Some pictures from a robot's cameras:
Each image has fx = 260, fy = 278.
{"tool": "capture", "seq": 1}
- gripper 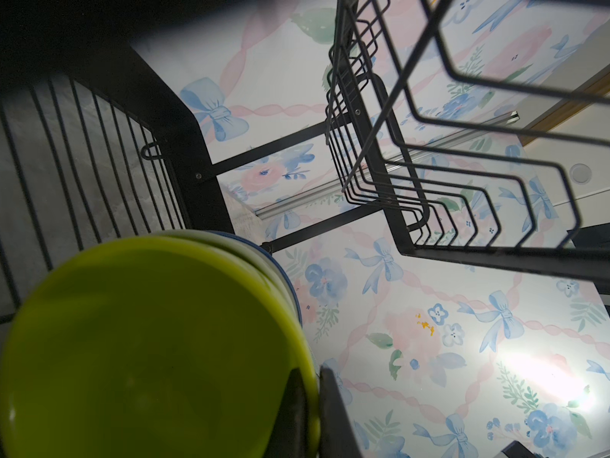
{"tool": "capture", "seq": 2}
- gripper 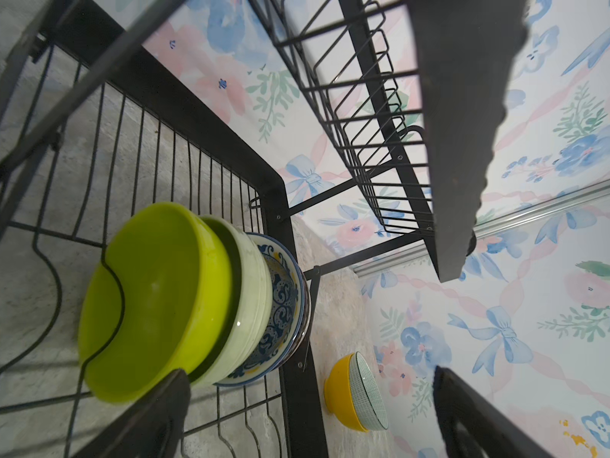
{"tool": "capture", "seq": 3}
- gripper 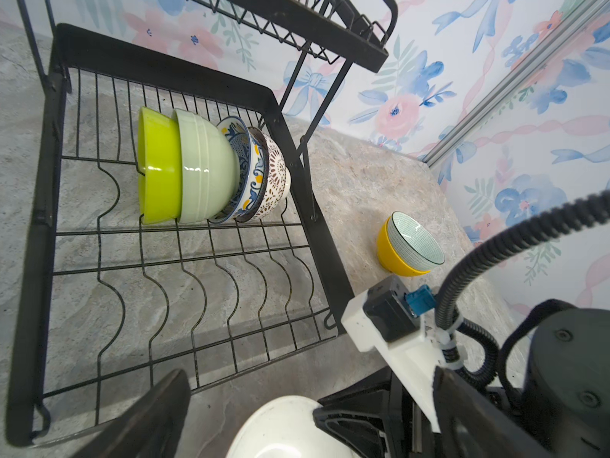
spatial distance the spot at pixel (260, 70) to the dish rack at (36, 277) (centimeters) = 45.6
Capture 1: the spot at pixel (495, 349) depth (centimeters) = 75.1
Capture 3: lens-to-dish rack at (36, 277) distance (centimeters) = 19.2
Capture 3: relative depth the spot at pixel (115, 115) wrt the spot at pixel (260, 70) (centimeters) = -14.9
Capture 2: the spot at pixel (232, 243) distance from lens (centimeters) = 16.4
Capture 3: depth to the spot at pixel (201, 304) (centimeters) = 28.1
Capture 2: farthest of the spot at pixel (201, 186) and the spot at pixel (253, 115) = spot at pixel (253, 115)
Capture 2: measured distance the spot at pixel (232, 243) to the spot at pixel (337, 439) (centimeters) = 40.3
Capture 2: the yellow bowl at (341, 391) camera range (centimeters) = 38.9
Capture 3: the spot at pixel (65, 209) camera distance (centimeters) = 26.9
